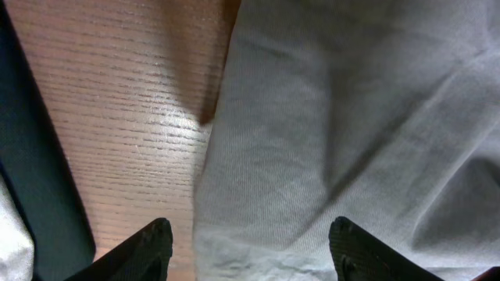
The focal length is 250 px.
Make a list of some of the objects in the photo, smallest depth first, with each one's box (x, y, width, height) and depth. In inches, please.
1. black fabric: [0, 2, 95, 279]; 5.0 in
2. gray cloth: [194, 0, 306, 280]; 5.3 in
3. gray cloth: [0, 177, 34, 104]; 5.5 in

